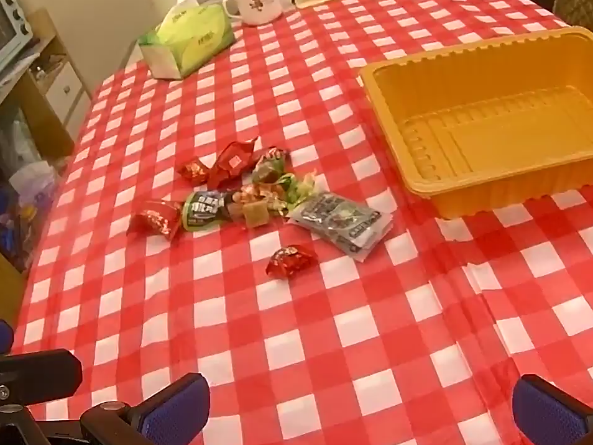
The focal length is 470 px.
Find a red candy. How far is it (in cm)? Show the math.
Pixel: (294, 258)
Edge pixels: (267, 273), (309, 250)
Size in pixels = √((309 - 267)² + (273 - 250)²) = 48 px
Actual size ≈ 4.1 cm
Distance = focal length · actual size / size in pixels = 470 · 4.1 / 48 = 40.1 cm
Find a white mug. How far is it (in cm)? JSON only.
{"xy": [253, 0], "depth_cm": 73.4}
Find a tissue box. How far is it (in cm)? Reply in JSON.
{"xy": [194, 34], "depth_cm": 66.8}
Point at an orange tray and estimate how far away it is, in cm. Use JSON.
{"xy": [505, 121], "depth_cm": 46.4}
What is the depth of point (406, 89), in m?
0.473
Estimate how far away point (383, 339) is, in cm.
33.4
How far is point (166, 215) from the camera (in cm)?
43.7
